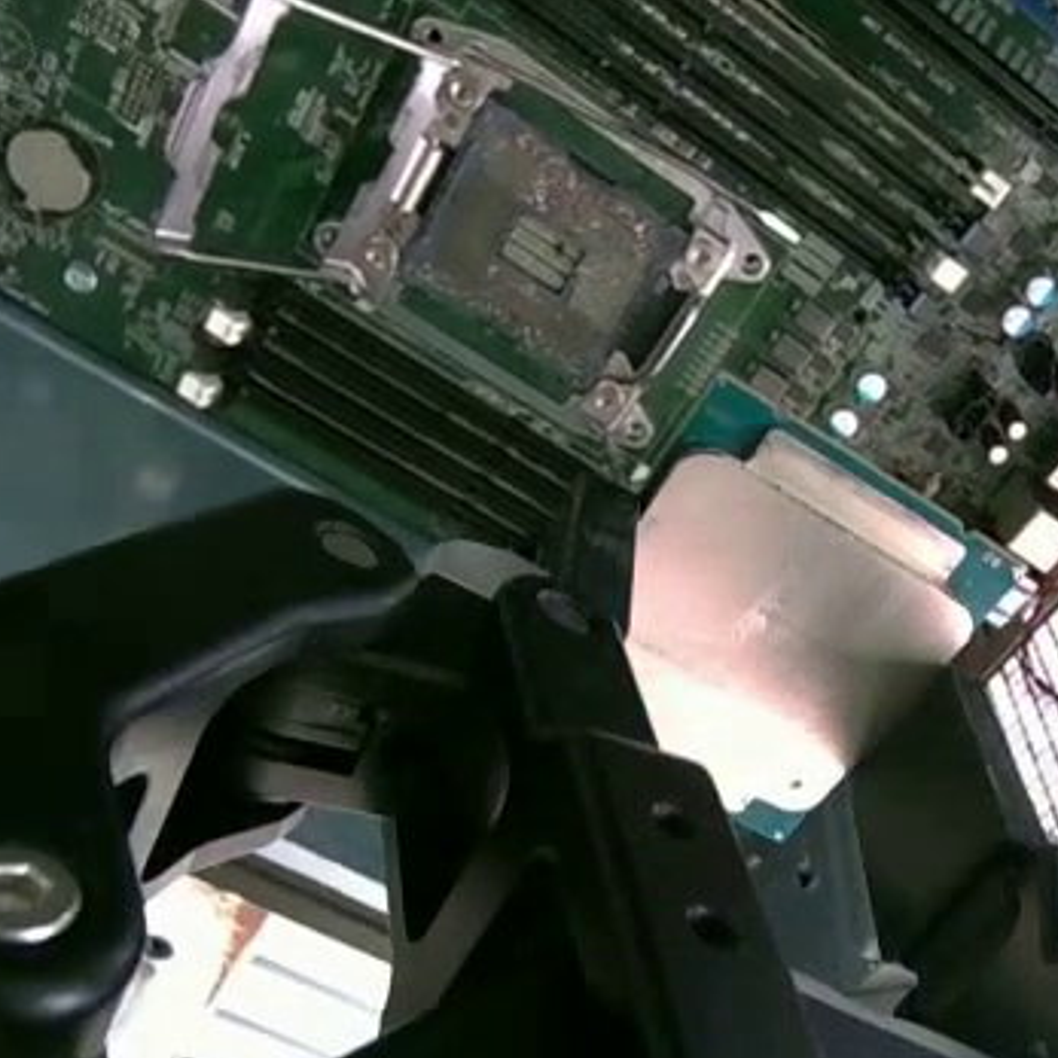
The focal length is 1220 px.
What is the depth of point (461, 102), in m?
0.289
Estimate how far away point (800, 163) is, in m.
0.300
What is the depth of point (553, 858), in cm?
8.6
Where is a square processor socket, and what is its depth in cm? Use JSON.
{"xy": [538, 257], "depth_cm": 31.4}
